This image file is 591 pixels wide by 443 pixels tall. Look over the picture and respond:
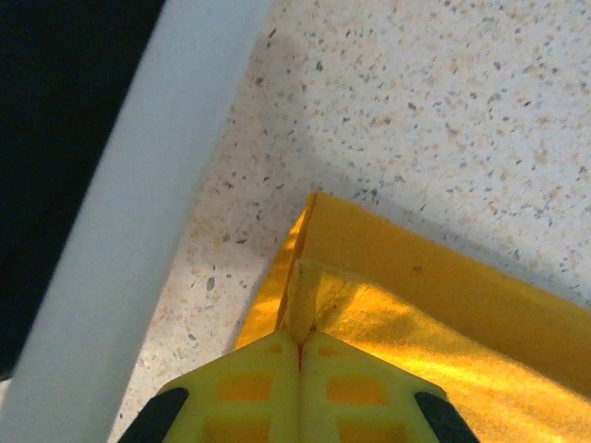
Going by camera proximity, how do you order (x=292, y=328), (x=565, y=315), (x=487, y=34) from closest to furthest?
(x=292, y=328) → (x=565, y=315) → (x=487, y=34)

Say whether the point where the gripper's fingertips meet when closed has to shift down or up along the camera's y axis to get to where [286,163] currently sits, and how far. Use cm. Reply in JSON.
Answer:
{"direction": "up", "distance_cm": 5.9}

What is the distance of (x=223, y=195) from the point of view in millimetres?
152

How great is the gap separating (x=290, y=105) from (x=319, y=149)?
2.4 centimetres

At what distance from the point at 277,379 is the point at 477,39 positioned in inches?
6.74

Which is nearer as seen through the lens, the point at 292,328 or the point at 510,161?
the point at 292,328

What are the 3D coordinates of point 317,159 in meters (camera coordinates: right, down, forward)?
(0.009, -0.027, 0.155)

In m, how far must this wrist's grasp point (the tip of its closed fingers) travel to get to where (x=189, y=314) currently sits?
0.069

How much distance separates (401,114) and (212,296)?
0.368ft

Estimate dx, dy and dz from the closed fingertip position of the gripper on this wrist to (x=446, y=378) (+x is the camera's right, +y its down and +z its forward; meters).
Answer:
(0.054, 0.023, 0.037)

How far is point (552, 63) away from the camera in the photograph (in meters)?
0.162

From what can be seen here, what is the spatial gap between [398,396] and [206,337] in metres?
0.101

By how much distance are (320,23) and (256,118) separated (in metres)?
0.054

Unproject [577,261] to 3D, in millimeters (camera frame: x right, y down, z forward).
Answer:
(120, 17, 151)

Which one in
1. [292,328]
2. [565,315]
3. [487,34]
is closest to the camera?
[292,328]

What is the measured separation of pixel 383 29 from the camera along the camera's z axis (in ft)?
0.533

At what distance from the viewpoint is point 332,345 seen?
81mm

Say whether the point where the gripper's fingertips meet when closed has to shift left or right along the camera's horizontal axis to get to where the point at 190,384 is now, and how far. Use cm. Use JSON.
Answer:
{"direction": "left", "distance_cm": 2.0}

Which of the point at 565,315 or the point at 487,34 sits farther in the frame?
the point at 487,34

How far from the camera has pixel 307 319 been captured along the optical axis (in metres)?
0.091

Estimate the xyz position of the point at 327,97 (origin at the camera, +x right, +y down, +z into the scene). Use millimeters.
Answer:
(14, -55, 158)

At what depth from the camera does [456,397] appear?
13.3 cm

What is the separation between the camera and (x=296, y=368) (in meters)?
0.071

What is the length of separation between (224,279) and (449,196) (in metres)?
0.101

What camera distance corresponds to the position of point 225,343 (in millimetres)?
145

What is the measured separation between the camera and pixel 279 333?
0.290ft

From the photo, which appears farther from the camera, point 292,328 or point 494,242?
point 494,242
